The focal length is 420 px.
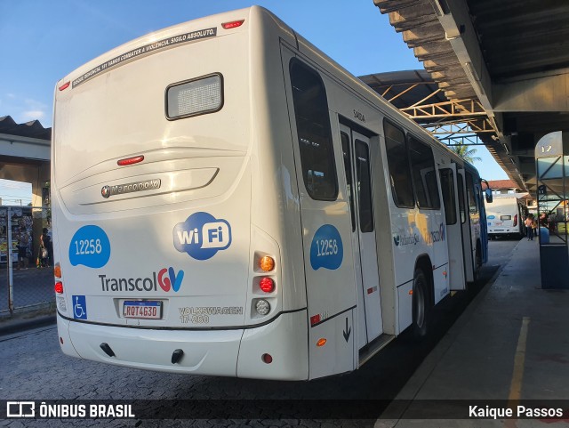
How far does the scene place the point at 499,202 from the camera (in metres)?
28.8

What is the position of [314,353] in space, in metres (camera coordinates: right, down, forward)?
(0.22, 1.05, 3.19)

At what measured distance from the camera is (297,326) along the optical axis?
3049mm

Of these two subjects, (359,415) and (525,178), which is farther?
(525,178)

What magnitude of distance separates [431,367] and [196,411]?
2606 millimetres

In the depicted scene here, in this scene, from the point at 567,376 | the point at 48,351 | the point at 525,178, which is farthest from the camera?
the point at 525,178

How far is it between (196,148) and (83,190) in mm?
1364

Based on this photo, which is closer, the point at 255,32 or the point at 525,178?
the point at 255,32

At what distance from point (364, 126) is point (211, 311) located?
249 cm

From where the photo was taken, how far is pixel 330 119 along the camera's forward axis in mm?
3754

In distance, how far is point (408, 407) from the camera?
12.7ft

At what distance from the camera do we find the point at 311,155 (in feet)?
11.4

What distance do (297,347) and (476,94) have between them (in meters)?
9.65

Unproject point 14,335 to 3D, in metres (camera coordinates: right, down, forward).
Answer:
(-4.65, 2.08, 7.30)

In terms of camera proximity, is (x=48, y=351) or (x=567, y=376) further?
(x=48, y=351)

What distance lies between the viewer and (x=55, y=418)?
13.1 ft

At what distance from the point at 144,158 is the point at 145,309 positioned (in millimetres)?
1254

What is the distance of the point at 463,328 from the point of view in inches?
250

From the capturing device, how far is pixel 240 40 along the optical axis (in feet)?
10.5

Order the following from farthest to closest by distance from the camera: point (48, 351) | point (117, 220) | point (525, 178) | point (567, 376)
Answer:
1. point (525, 178)
2. point (48, 351)
3. point (567, 376)
4. point (117, 220)

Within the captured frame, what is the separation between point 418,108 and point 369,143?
15265 mm

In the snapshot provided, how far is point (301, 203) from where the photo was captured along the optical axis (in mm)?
3227

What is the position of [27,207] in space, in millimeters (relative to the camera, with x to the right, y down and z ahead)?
(-5195, -126, 8562)
